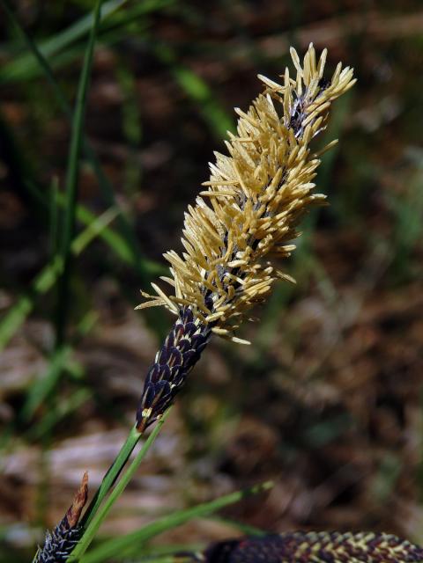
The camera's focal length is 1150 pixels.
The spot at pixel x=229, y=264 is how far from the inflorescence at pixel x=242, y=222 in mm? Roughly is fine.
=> 3
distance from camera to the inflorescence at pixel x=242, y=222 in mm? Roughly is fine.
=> 81
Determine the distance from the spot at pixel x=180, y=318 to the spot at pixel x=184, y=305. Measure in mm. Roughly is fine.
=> 1
